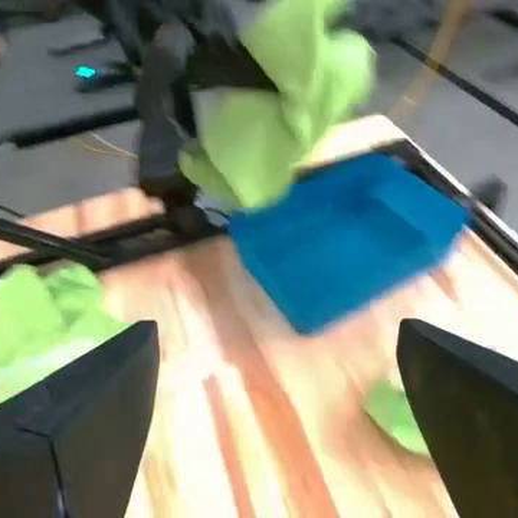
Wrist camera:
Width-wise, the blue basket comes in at 26.0 cm.
